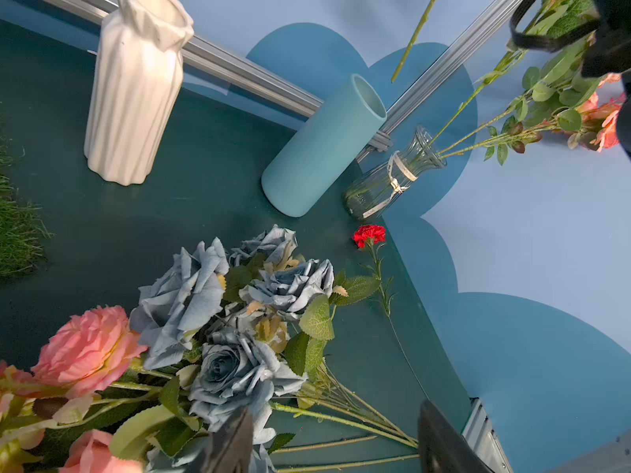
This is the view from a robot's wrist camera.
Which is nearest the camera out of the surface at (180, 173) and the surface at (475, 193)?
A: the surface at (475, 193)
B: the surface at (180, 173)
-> B
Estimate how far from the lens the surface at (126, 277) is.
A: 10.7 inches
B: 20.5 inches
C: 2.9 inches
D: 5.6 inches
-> A
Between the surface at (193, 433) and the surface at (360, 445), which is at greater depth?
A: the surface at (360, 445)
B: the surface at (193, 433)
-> A
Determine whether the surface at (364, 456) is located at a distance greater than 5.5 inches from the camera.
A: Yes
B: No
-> A
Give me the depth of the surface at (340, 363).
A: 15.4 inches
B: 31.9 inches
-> A
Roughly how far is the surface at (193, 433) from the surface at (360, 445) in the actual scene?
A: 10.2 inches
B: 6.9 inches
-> A
